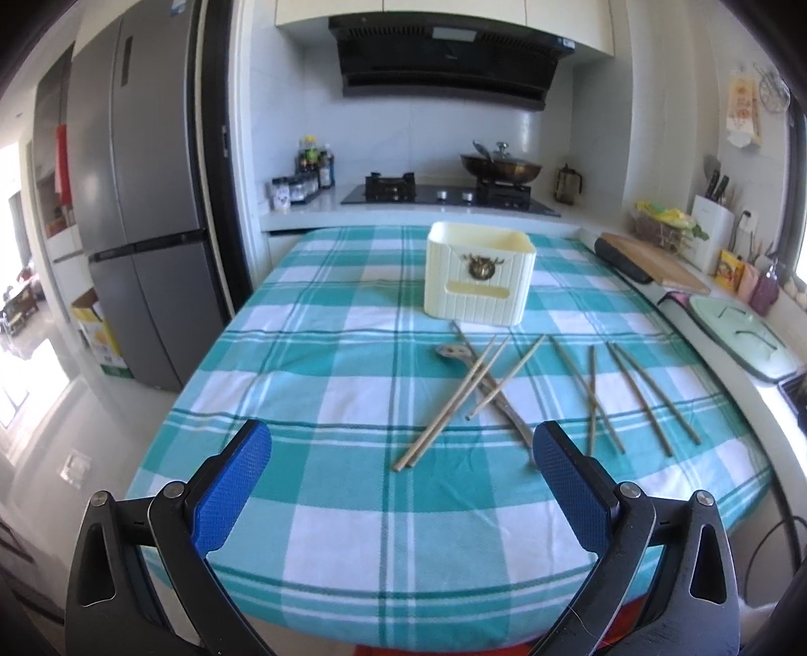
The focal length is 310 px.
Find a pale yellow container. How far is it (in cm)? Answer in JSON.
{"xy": [477, 267], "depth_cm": 42.4}
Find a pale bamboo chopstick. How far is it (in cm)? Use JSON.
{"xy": [427, 440], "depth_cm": 29.7}
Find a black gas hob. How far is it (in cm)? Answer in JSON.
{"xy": [402, 189], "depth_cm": 104.6}
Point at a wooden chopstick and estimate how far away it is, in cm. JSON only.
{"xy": [615, 353], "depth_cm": 41.4}
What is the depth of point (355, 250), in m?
0.739
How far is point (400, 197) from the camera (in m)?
1.020
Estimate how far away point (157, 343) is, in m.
1.092
